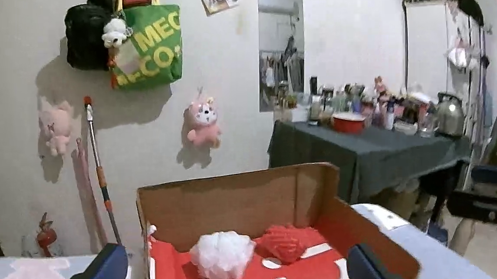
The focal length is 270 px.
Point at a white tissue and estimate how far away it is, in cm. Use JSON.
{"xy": [222, 256], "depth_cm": 37.3}
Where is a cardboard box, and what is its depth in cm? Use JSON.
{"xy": [299, 196], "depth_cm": 49.6}
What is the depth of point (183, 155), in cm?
139.5
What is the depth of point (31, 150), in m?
1.096
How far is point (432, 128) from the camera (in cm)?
118.4
